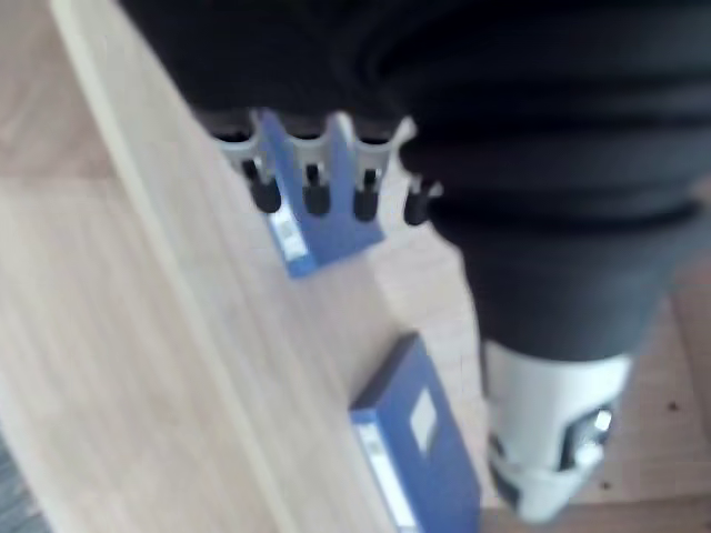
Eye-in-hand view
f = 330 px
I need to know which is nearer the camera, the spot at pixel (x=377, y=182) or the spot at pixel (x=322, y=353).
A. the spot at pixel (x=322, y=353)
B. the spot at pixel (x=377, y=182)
B
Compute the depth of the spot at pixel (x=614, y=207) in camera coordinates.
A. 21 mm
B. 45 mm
B
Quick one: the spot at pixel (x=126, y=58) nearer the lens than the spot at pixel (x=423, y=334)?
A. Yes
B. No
A
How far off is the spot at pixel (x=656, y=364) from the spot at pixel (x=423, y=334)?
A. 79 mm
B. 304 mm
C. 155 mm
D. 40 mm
B
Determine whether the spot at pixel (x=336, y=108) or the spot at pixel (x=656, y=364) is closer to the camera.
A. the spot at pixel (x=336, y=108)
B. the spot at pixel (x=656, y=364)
A
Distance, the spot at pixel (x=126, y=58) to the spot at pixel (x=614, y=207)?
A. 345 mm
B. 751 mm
A
